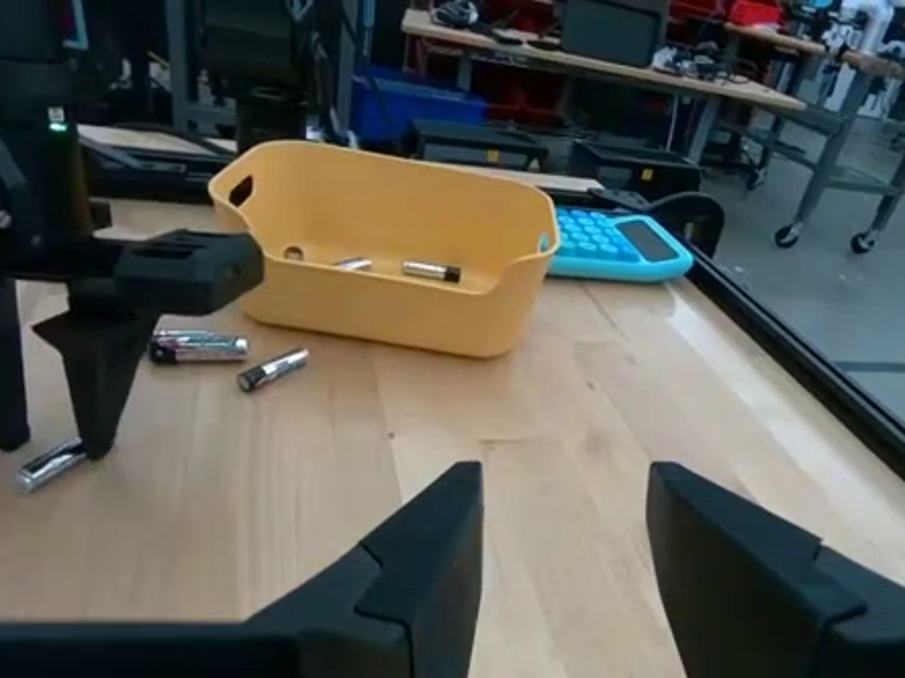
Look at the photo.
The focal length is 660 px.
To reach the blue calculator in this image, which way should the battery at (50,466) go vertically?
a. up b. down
a
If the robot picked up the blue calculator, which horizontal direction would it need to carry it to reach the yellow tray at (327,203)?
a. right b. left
b
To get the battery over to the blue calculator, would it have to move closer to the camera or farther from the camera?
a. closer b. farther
b
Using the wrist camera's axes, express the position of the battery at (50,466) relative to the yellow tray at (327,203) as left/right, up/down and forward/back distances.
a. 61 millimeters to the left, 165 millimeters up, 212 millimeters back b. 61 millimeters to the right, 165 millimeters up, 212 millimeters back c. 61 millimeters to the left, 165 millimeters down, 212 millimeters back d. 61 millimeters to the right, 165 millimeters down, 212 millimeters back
c
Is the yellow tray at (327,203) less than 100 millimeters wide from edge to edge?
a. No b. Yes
a
